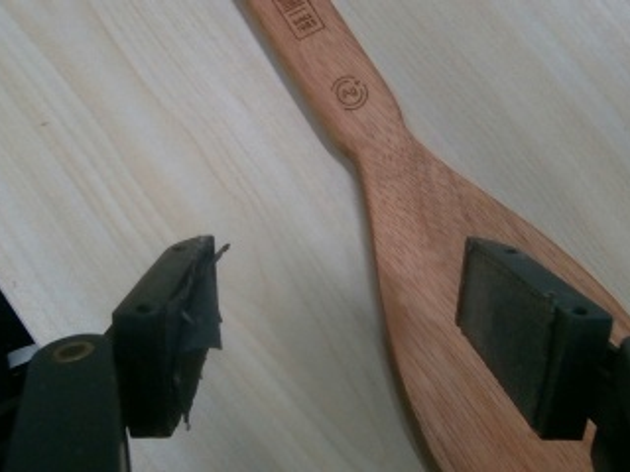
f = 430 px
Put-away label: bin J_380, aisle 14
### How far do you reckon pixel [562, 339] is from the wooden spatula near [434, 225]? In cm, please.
7.0 cm

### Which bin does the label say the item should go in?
Bin J_380

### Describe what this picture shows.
A brown wooden utensil with dark markings on its handle lies on a pale wood-grain surface, with the two dark jaws of a gripper in front of it.

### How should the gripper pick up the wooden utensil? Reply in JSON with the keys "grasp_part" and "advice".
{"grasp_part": "handle", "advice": "Close the jaws across the narrow handle, one on each side, and lift gently so it does not twist."}

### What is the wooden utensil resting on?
It is resting on a light surface with a wood-grain pattern.

